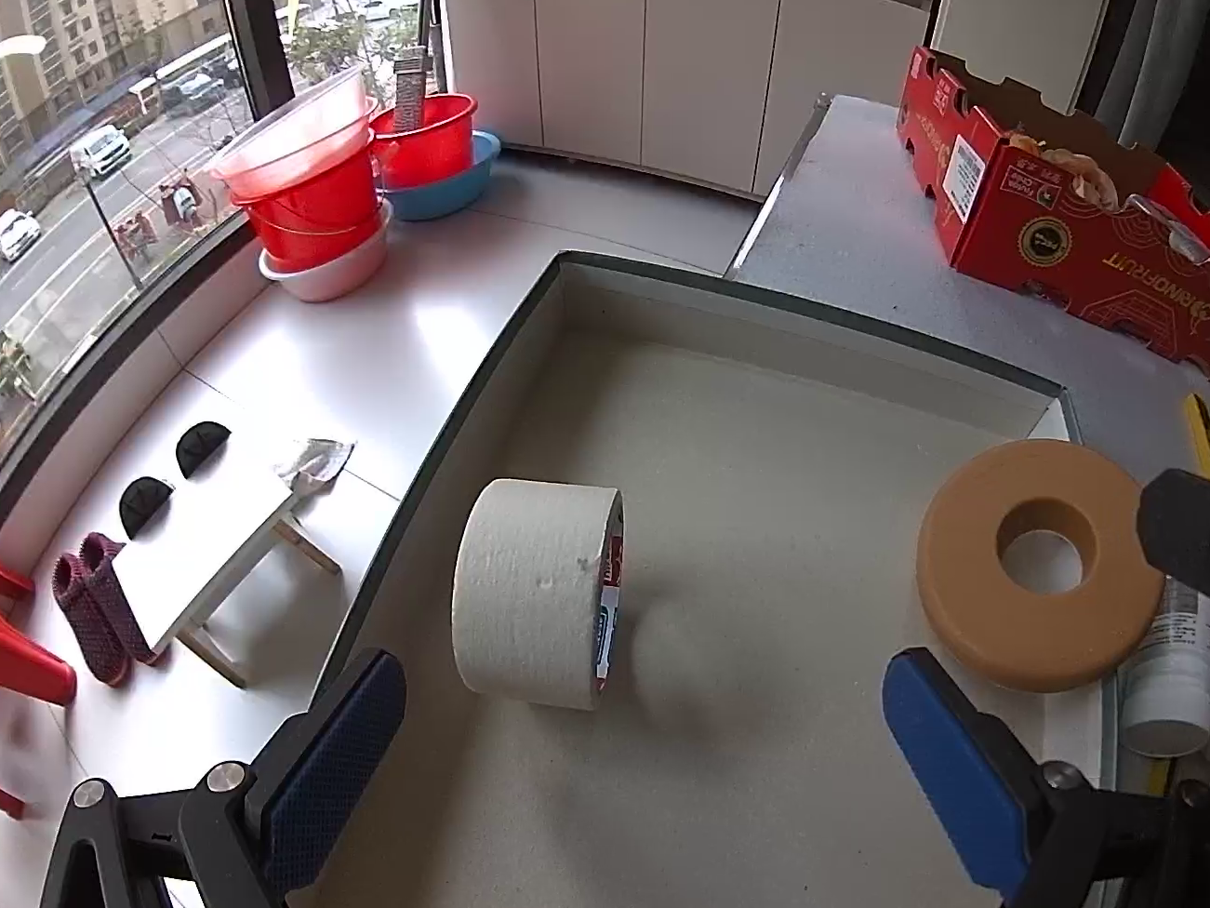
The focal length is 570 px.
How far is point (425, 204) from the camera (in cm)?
116.4
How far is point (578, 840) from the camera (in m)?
0.125
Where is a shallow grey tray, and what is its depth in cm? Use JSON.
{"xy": [751, 322], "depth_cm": 19.9}
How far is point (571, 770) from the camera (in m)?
0.134
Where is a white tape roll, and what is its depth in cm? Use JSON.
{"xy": [538, 592], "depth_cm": 10.7}
